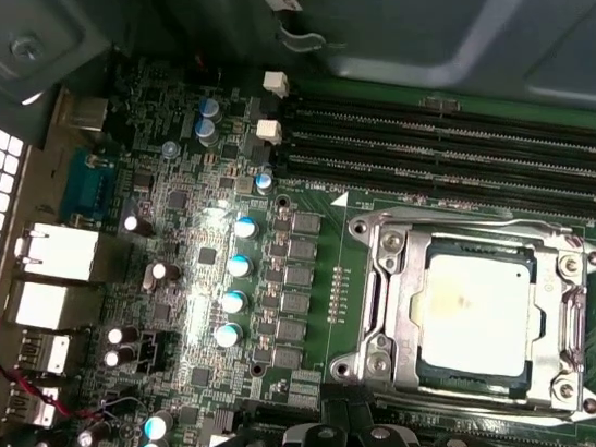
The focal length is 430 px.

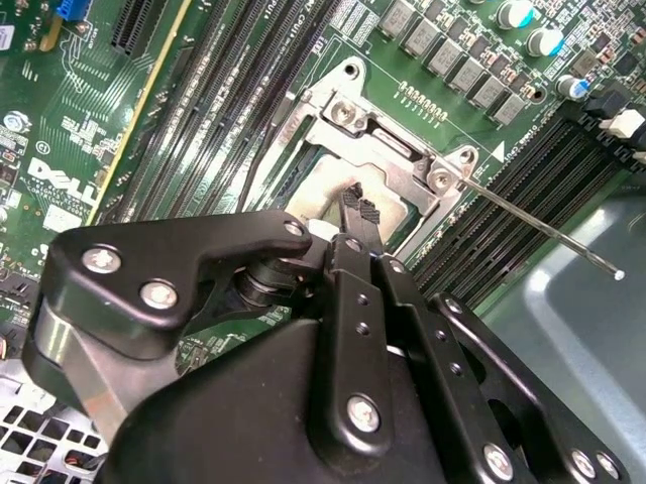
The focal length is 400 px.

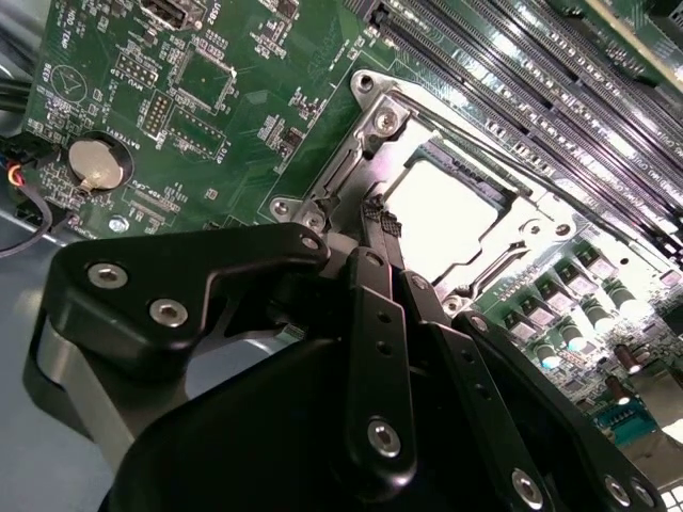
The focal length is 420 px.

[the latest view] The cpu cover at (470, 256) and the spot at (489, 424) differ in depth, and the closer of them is the spot at (489, 424).
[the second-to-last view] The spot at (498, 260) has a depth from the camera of 7.0 inches.
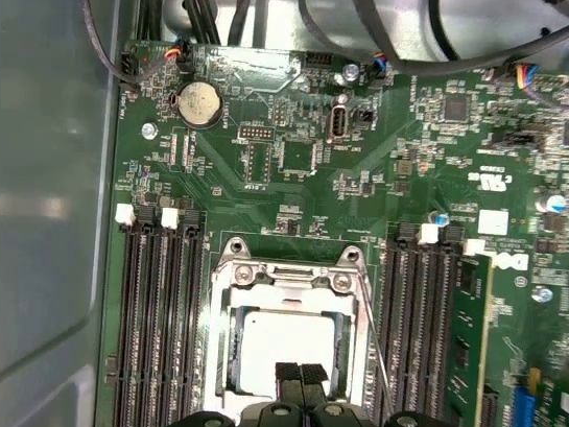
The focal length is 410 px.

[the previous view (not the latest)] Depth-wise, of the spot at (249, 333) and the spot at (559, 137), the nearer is the spot at (249, 333).
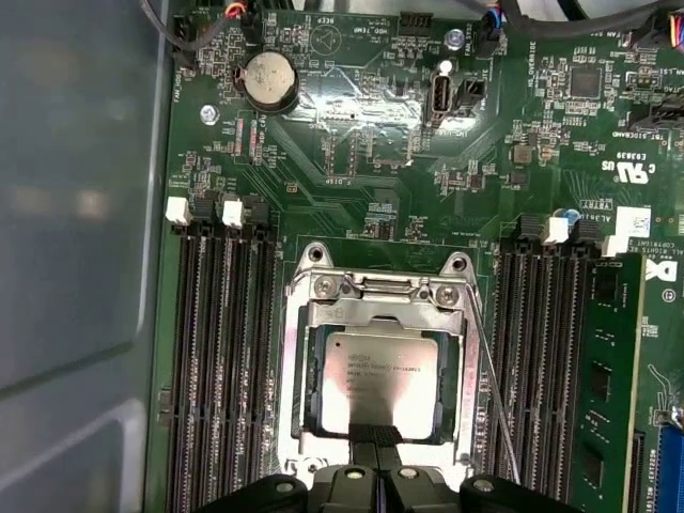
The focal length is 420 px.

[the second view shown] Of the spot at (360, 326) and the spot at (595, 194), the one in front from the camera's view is the spot at (360, 326).
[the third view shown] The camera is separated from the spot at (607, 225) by 6.4 inches.
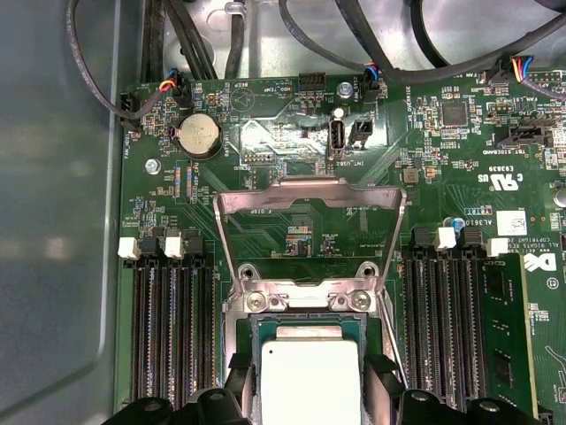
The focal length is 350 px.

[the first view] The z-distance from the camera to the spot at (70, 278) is 5.9 inches.
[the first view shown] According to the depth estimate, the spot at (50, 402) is 5.4 inches from the camera.
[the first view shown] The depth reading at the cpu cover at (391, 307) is 6.4 inches.
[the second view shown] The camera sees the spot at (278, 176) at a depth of 6.2 inches.
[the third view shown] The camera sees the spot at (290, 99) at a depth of 5.7 inches.
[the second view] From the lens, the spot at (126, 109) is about 5.7 inches away.
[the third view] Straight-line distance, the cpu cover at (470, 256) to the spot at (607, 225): 2.1 inches.
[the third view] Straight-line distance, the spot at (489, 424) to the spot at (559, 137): 4.3 inches.
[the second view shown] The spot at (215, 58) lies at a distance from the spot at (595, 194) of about 6.2 inches.
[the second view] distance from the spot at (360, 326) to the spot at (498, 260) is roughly 4.6 inches
